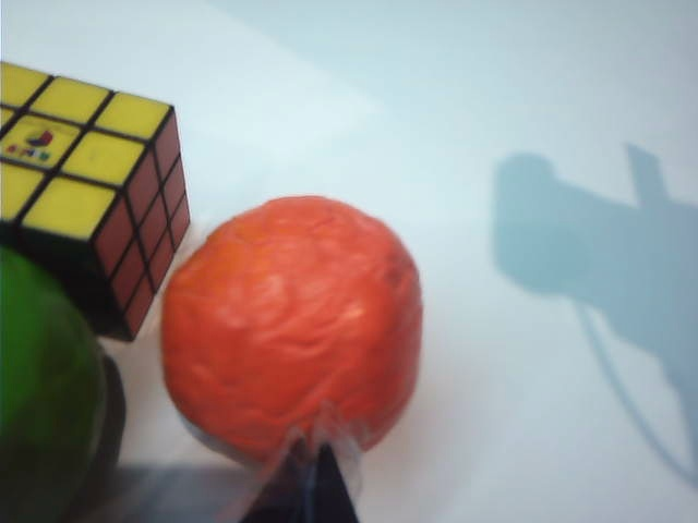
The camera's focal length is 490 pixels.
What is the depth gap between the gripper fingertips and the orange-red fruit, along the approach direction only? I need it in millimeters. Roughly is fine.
27mm
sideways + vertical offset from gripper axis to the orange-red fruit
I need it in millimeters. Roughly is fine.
Left by 6mm; up by 15mm
